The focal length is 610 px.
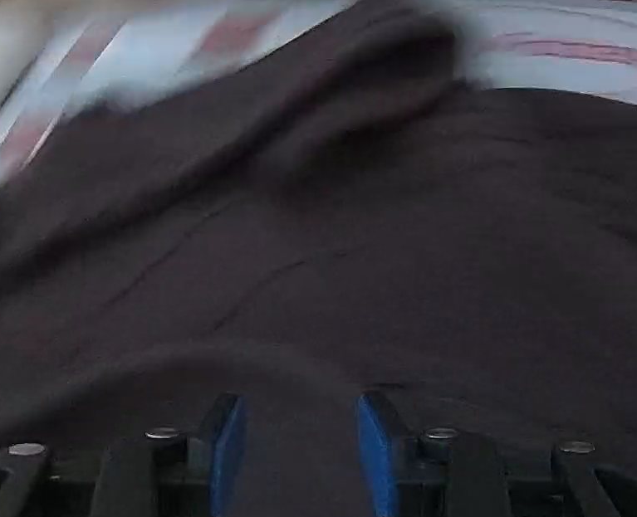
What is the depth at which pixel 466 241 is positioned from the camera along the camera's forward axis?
0.35 meters

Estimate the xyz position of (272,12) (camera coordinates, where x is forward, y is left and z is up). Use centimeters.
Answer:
(56.5, 4.2, 23.7)

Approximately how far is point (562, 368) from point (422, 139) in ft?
0.58

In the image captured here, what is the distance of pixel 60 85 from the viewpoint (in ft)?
2.04

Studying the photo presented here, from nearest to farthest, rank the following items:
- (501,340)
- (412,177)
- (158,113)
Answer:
1. (501,340)
2. (412,177)
3. (158,113)

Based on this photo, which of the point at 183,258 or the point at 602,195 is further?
the point at 183,258

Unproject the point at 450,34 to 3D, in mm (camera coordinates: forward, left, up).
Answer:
(416, -94, 159)

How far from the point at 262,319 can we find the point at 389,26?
218 mm

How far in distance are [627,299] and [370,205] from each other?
166mm

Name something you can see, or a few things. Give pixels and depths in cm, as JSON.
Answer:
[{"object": "sweater", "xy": [390, 256], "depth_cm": 36.0}, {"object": "sleeve", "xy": [306, 83], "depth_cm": 40.5}]

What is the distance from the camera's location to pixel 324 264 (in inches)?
14.59

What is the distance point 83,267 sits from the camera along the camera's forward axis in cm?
43.0

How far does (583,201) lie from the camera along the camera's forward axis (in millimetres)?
341

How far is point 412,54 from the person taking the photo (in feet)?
1.36

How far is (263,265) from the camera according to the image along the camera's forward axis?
1.256ft

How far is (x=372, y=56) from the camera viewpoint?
410 mm

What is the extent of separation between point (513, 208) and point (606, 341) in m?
0.10

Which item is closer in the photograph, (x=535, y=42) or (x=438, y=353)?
(x=438, y=353)
